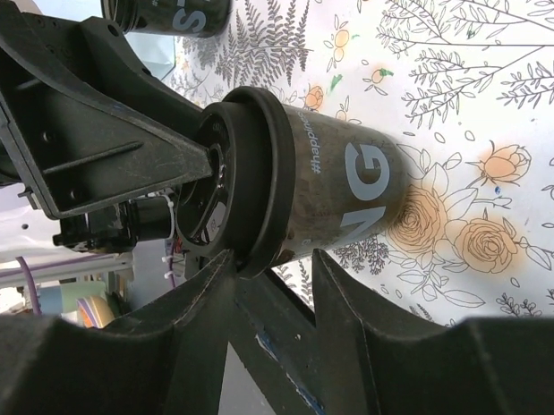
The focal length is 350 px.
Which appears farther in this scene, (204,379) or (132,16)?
(132,16)

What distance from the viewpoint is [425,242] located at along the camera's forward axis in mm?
195

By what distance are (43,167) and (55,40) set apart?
0.258 ft

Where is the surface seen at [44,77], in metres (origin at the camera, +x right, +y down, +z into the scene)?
(-0.103, -0.057, 0.155)

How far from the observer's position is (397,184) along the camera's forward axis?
0.191 m

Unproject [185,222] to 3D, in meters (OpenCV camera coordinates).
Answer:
(-0.045, 0.007, 0.175)

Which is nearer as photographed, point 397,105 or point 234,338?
point 397,105

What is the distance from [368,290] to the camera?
0.324 feet

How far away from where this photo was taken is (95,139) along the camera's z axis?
170mm

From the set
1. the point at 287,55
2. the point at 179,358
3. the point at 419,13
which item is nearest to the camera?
the point at 179,358

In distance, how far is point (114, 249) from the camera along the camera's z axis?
1.454ft

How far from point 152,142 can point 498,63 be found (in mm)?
163

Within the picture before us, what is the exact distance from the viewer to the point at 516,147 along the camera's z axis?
0.156 meters

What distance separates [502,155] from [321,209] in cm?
8.8

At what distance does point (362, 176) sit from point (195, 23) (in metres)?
0.264

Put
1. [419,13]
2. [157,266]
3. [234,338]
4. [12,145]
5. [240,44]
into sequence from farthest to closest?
[157,266] > [234,338] > [240,44] > [419,13] > [12,145]

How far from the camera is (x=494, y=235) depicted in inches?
6.52

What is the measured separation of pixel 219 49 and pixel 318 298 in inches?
13.03

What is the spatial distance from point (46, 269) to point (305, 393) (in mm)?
657

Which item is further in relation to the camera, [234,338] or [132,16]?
[234,338]

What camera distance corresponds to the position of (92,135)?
0.169 meters

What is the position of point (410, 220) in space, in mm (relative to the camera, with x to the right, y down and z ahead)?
(77, 8, 202)

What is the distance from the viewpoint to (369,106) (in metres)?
0.221
